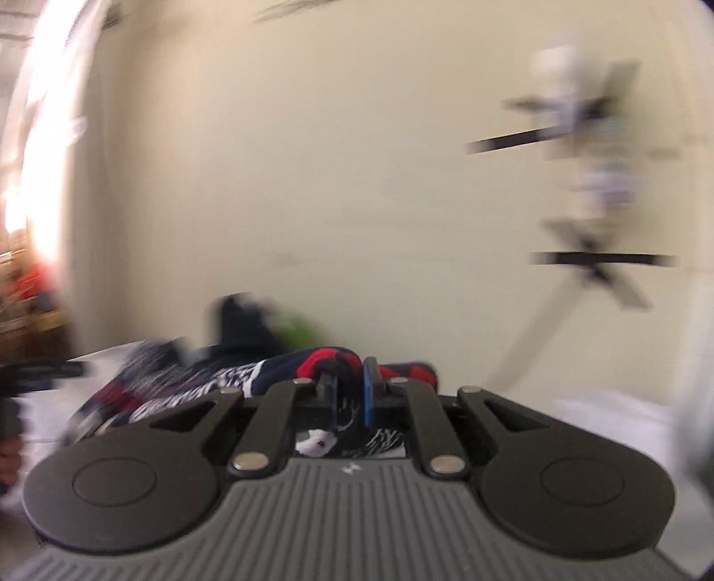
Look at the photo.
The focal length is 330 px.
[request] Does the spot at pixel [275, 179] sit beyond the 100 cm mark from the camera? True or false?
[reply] false
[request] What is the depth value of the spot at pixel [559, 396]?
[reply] 44.3 cm
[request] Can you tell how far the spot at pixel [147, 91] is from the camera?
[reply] 76.3 cm
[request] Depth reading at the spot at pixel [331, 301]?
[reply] 63.3 cm
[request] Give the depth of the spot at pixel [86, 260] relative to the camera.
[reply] 75.2 cm
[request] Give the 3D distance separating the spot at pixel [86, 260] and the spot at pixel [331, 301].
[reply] 75.1 cm
